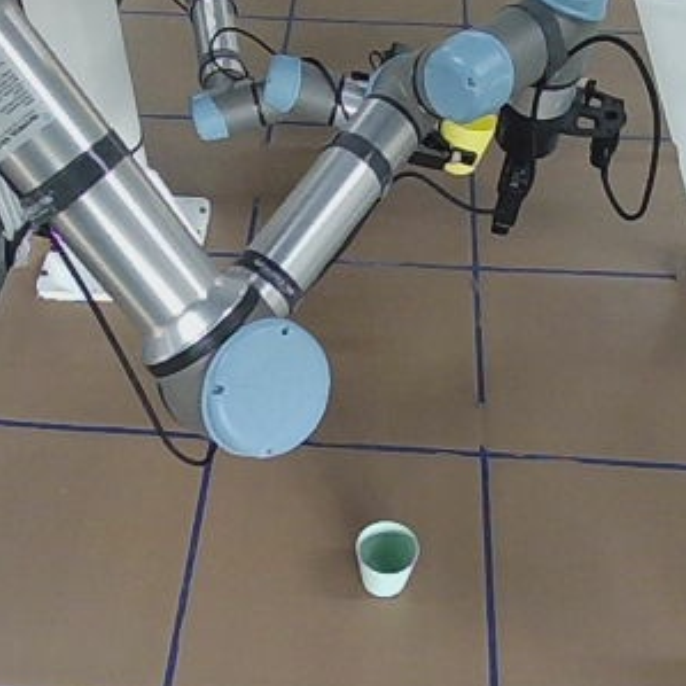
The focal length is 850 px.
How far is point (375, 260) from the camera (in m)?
1.476
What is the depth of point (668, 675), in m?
1.044
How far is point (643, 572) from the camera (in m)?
1.127
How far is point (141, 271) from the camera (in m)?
0.667
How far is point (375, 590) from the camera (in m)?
1.088
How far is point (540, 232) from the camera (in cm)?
152.2
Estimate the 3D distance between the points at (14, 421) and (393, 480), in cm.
57.2
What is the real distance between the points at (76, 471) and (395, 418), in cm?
47.4
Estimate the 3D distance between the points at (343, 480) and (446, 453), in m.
0.158
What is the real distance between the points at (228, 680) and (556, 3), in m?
0.810
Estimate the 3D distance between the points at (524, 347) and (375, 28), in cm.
101.7
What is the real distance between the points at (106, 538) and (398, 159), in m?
0.621
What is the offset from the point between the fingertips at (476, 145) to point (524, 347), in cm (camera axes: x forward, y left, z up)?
6.7, -8.9, -29.9
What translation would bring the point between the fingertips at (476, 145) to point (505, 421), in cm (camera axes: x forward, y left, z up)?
-2.0, -4.1, -42.1
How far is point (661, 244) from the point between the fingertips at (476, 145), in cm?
43.6
